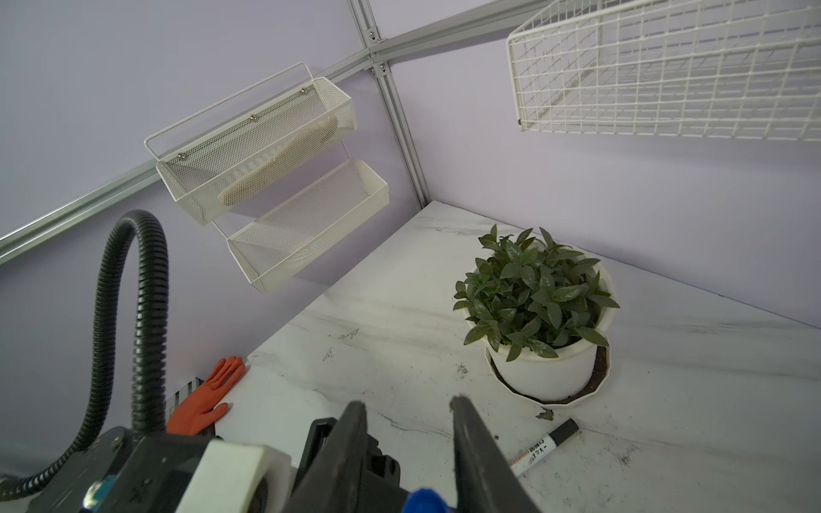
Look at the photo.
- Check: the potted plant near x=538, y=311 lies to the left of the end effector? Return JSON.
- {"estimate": false}
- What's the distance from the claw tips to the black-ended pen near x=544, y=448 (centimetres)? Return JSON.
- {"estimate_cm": 34.1}
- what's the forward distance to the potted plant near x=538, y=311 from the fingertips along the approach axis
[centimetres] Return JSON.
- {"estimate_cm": 16.3}
